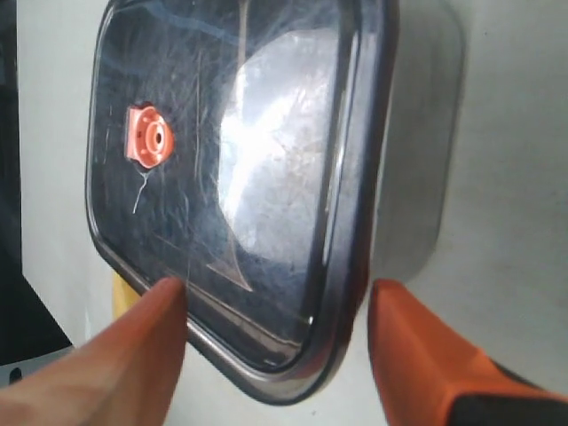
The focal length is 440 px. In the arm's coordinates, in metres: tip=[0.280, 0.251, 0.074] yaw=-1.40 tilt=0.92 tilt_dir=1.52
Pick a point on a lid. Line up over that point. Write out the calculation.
Lid: at (242, 191)
Going straight down, the gripper lands at: (328, 295)
Gap right in the picture: about -0.040 m
Gap up in the picture: about 0.026 m
Picture right, in the arm's axes = (cos(yaw), sin(yaw)) = (cos(-1.40), sin(-1.40)) = (0.170, -0.985)
Picture up, in the arm's axes = (-sin(yaw), cos(yaw)) = (0.985, 0.170)
Move = gap right * picture right + gap up * picture up = -0.040 * (0.170, -0.985) + 0.026 * (0.985, 0.170) = (0.019, 0.044) m
Target = tip + move = (0.280, 0.251) + (0.019, 0.044) = (0.299, 0.295) m
Distance to move = sqrt(0.019^2 + 0.044^2) = 0.048 m
Lined up before the move (within 0.02 m)? 0.048 >= 0.02, so no
